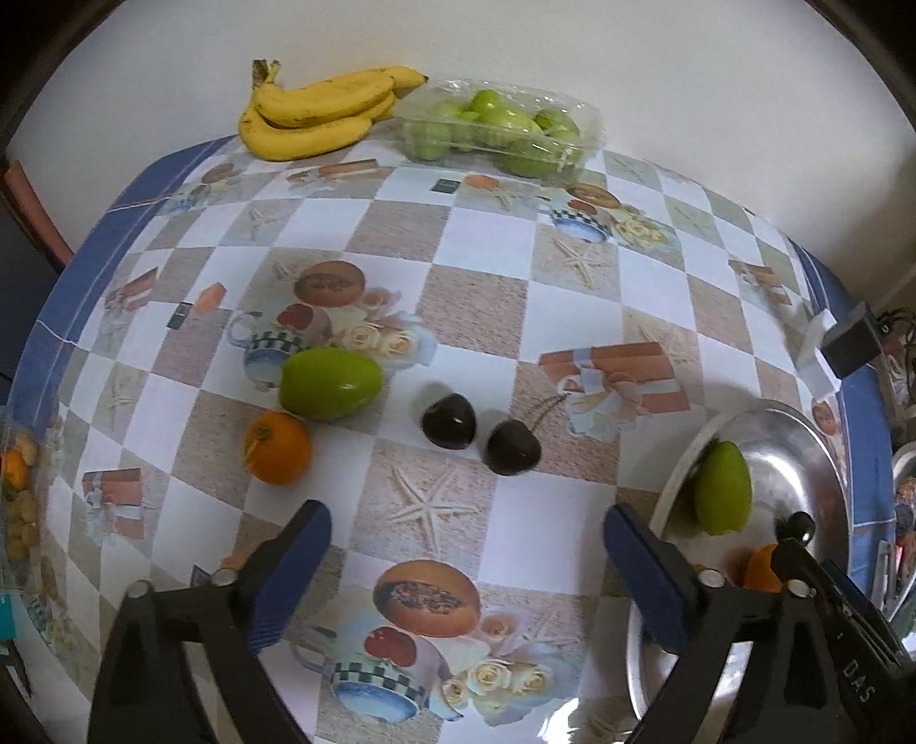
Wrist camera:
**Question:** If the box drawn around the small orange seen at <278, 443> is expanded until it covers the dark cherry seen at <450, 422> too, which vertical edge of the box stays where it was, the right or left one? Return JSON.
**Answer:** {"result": "left"}

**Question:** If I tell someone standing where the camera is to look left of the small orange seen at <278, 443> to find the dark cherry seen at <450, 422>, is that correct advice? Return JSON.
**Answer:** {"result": "no"}

